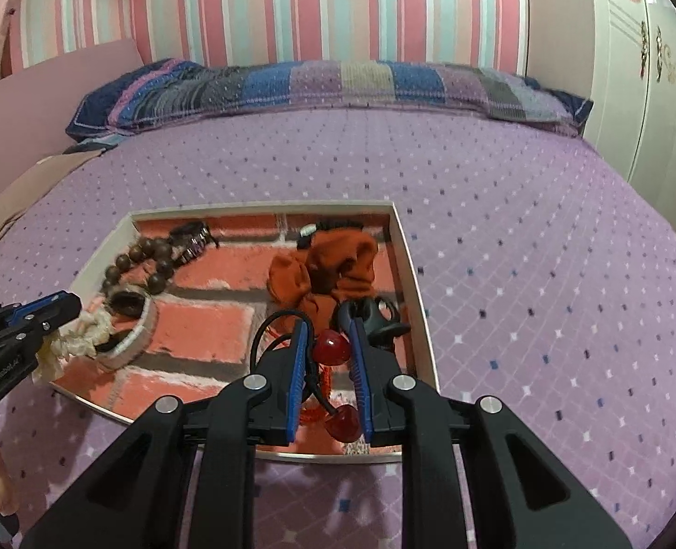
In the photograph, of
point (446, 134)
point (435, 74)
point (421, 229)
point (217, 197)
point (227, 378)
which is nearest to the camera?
point (227, 378)

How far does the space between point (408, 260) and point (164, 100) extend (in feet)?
3.650

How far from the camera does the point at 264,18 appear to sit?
3.293 ft

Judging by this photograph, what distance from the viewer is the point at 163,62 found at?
40.60 inches

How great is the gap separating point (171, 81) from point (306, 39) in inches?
27.91

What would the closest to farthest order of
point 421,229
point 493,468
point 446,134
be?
point 493,468 → point 421,229 → point 446,134

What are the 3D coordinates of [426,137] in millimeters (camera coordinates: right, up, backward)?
(198, 297, -560)

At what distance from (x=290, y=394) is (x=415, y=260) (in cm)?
22.9

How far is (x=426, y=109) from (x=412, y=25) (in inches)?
29.93

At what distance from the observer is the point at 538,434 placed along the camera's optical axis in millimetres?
144

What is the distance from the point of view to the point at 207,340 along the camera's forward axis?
0.691 ft

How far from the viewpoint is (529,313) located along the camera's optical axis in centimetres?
22.3

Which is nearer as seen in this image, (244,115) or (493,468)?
(493,468)

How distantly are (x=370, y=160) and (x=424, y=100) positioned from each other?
0.504 metres

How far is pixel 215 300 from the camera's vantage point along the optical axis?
241 millimetres

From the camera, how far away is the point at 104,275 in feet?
0.826

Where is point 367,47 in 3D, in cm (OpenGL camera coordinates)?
(16.5, 112.9, -110.8)

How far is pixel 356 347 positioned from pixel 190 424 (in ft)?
0.201

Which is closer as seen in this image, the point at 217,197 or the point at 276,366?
the point at 276,366

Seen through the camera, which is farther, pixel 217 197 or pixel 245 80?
pixel 245 80

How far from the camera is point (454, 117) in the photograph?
0.719m

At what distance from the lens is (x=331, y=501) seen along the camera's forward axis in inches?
5.12

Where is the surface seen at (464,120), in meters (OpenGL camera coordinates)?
(0.383, 0.447, -0.705)
